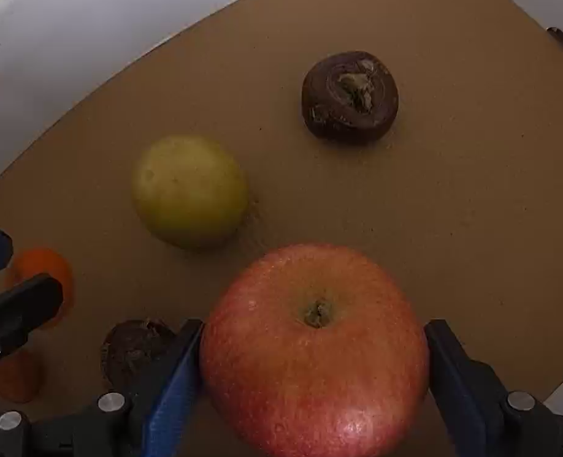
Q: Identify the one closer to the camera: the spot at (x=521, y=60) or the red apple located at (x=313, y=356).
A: The red apple located at (x=313, y=356) is in front.
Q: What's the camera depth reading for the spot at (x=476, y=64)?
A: The spot at (x=476, y=64) sits about 187 mm away.
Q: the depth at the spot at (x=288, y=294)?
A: 102 mm.
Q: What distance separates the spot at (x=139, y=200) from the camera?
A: 142 mm or so.
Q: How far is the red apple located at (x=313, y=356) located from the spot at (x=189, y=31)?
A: Looks like 214 mm.
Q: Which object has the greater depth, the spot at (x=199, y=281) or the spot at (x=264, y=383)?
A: The spot at (x=199, y=281) is further away.
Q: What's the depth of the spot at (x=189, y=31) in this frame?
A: Roughly 215 mm.
